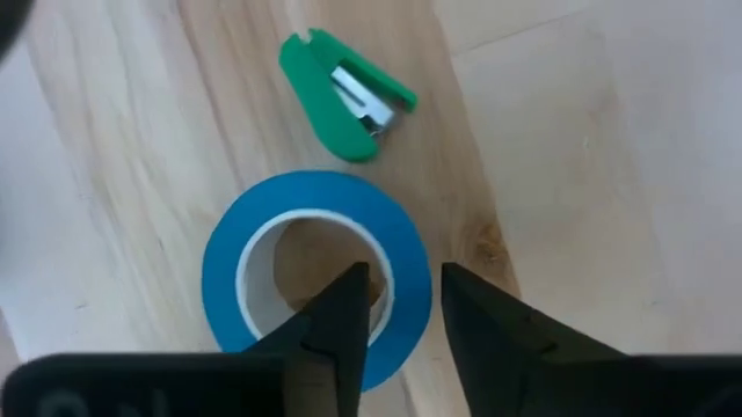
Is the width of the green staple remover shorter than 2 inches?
yes
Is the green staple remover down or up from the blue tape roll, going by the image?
up
